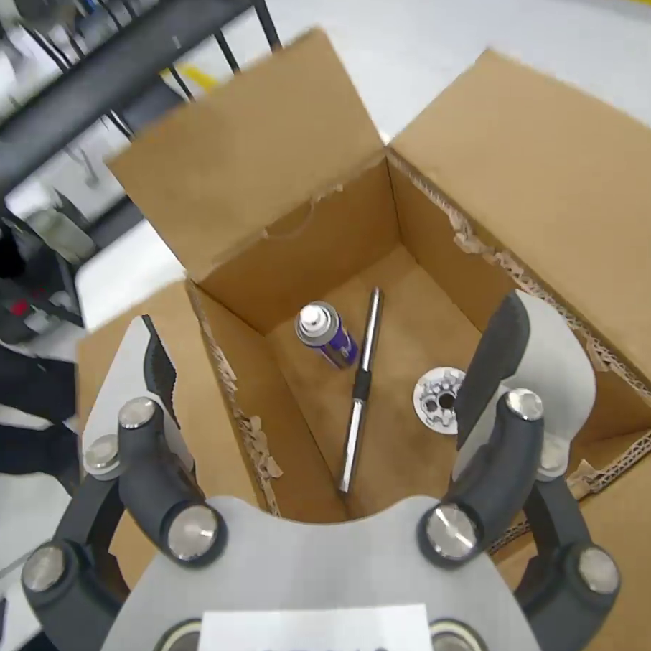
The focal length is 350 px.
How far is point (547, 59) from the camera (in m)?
1.377
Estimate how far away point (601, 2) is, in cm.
145.4
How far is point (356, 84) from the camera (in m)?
1.630
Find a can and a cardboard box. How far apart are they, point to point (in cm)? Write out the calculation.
Can: pixel (318, 324), depth: about 32.1 cm
Cardboard box: pixel (273, 186), depth: about 32.5 cm
Difference across the image: about 13.4 cm
Depth difference = 32.5 - 32.1 = 0.4 cm
Total distance = sqrt(difference across the image^2 + depth difference^2) = sqrt(13.4^2 + 0.4^2) = 13.4 cm
